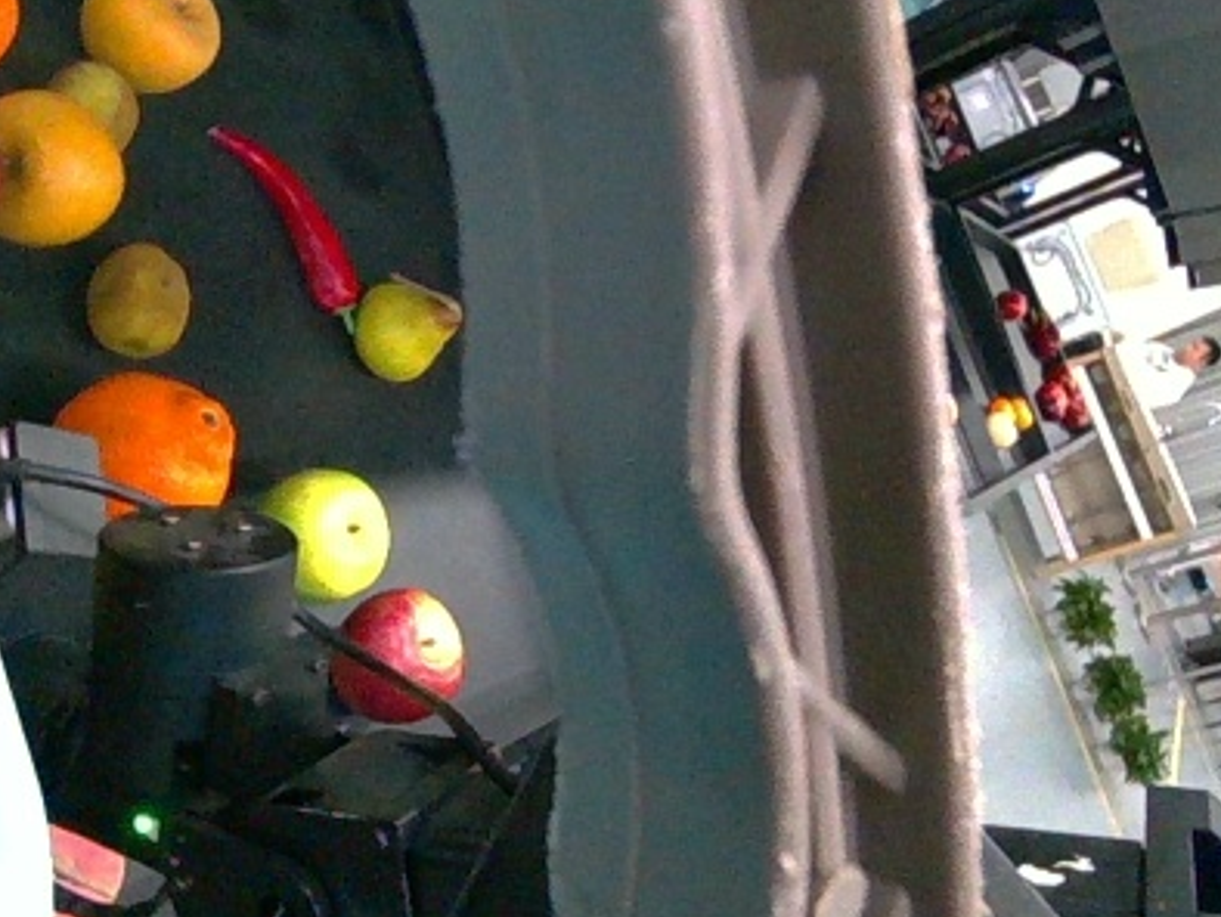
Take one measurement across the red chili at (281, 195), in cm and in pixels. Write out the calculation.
Physical size ≈ 14.0 cm
Endpoints: (243, 134), (352, 307)
Size in the image = √((352 - 243)² + (307 - 134)²) = 204 px
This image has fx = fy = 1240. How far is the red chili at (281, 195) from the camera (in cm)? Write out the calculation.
Depth = focal length · physical size / size in the image = 1240 · 14.0 / 204 = 85.1 cm
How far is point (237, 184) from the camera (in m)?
0.846
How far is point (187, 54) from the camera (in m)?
0.756
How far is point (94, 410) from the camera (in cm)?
61.5
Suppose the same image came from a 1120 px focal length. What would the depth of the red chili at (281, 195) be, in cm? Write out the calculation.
Depth = focal length · physical size / size in the image = 1120 · 14.0 / 204 = 76.9 cm
